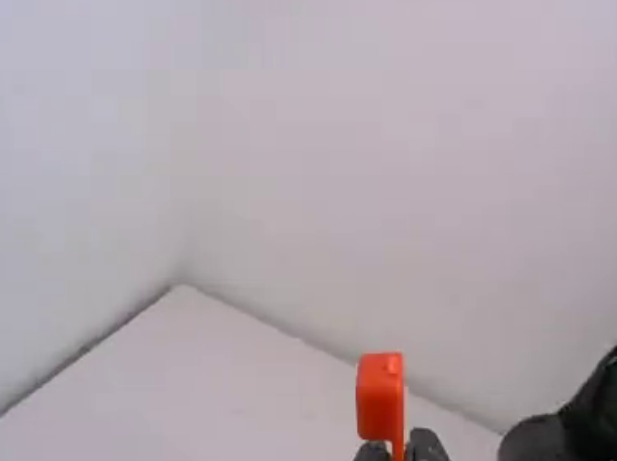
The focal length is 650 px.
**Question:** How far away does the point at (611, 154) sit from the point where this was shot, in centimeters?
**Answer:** 85.1 cm.

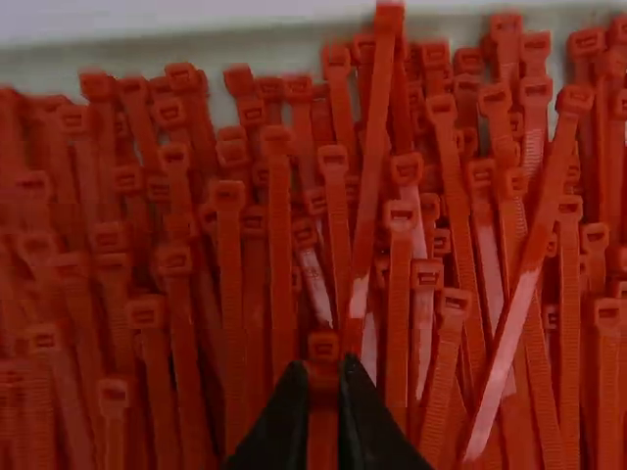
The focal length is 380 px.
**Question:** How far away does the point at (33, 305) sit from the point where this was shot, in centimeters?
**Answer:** 10.8 cm.

